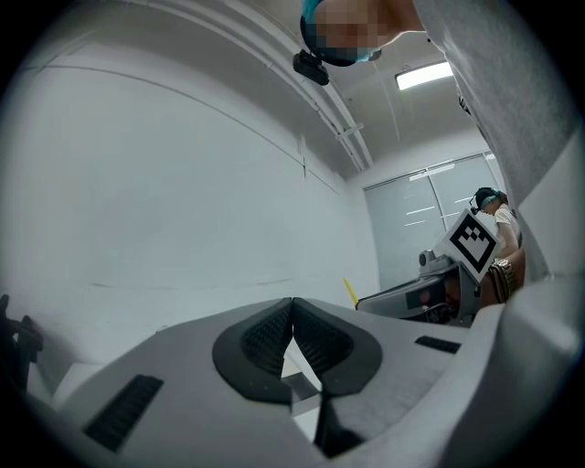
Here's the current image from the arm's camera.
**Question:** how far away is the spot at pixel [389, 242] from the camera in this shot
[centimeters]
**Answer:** 170.0 cm

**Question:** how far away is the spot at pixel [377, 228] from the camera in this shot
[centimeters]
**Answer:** 183.1 cm

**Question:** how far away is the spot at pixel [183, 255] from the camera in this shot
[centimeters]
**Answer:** 46.3 cm

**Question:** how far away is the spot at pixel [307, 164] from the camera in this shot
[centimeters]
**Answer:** 131.7 cm

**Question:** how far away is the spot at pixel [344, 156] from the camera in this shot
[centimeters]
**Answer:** 222.7 cm

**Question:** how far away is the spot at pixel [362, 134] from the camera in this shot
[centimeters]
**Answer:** 196.9 cm

